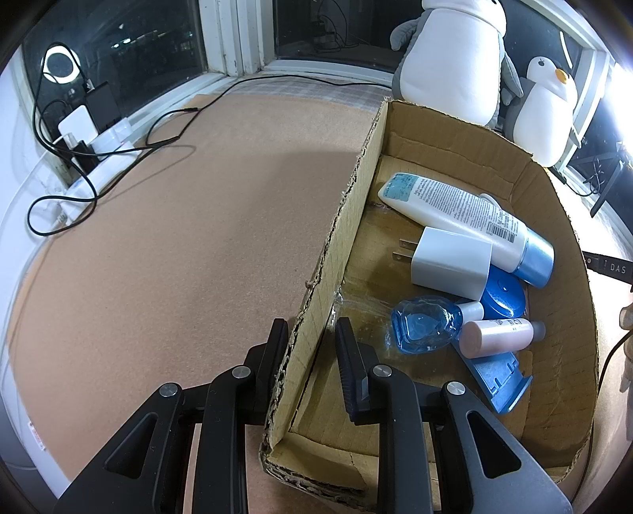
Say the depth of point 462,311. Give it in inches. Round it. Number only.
4
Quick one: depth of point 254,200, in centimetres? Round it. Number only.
19
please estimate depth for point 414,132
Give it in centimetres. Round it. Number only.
19
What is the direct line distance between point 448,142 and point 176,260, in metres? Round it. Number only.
0.26
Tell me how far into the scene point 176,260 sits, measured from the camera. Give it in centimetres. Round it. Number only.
16
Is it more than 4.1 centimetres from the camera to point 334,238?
Yep
